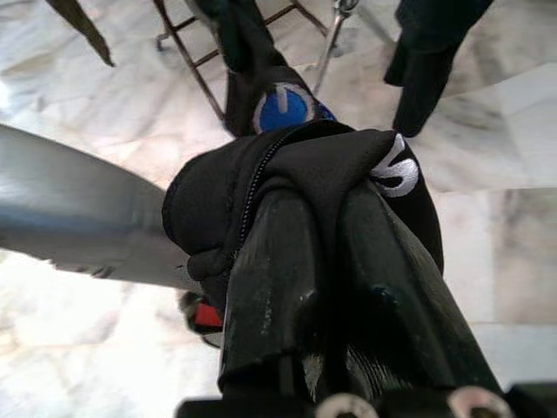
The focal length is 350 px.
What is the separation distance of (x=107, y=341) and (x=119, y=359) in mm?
59

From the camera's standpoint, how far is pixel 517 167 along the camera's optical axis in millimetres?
810

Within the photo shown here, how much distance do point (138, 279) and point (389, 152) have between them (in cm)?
28.8

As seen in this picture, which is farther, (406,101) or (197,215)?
(406,101)

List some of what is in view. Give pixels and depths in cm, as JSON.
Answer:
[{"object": "black garment", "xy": [349, 174], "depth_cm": 7.1}]

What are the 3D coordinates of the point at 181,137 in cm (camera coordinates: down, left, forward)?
(-20.0, 29.2, 104.8)

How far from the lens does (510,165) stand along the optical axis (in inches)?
32.12

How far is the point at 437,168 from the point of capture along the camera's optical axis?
33.30 inches

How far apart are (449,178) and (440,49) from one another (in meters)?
0.35

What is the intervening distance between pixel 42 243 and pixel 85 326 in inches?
29.98

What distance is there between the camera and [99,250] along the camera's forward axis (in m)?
0.27

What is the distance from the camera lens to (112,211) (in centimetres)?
26.0

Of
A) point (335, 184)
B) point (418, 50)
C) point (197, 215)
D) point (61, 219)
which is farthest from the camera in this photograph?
point (418, 50)

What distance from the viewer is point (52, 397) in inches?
31.48

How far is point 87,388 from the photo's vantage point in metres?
0.80

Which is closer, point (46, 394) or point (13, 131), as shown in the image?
point (13, 131)

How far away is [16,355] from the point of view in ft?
2.82

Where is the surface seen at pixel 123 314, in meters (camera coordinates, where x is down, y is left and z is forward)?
(0.278, 0.390, 0.870)
